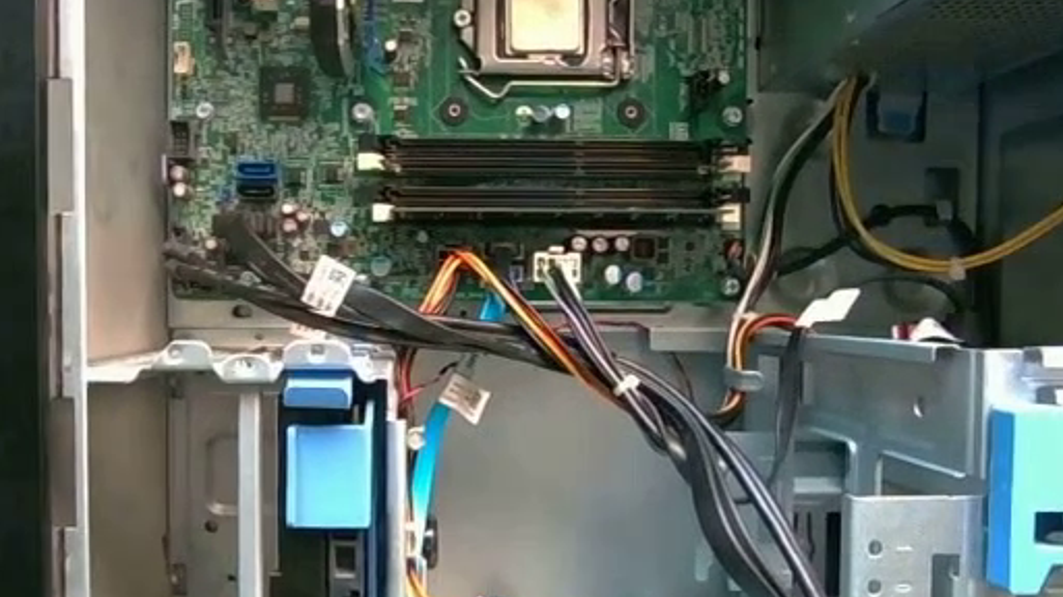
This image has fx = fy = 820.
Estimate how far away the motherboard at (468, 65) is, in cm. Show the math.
True size ≈ 24.0 cm
Edge pixels: (173, 65), (744, 65)
Apparent size = 744 - 173 = 571 px
Depth = focal length · true size / apparent size = 820 · 24.0 / 571 = 34.5 cm
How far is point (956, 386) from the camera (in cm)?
21.6
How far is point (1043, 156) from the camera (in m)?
0.320
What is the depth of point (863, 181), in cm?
35.9
